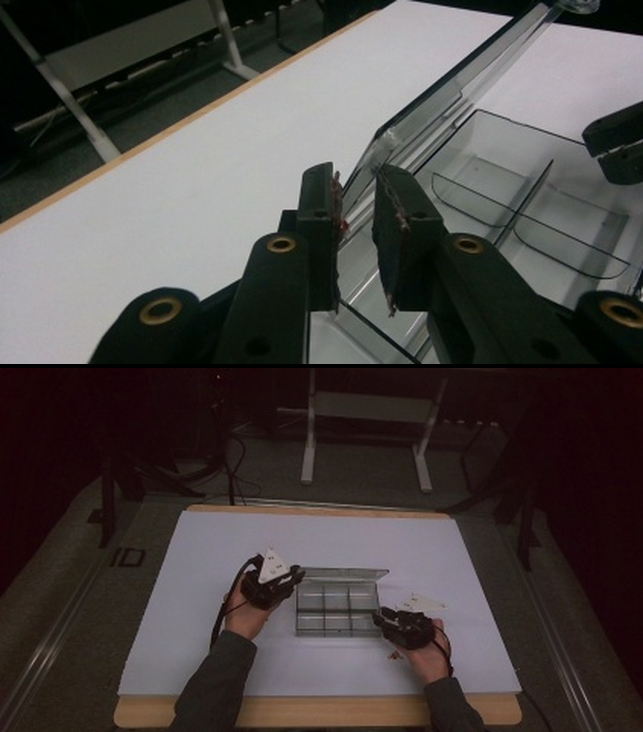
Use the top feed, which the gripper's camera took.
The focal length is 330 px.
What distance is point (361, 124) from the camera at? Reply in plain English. From the lens, point (361, 124) is about 333 millimeters away.
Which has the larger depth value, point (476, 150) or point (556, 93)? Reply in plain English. Out of point (476, 150) and point (556, 93), the one further from the camera is point (556, 93).
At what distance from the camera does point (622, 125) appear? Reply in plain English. Seen from the camera, point (622, 125) lies at a depth of 206 millimeters.
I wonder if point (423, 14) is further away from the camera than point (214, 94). No.
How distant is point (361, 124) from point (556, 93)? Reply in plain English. The segment joining point (556, 93) and point (361, 124) has a length of 195 millimeters.
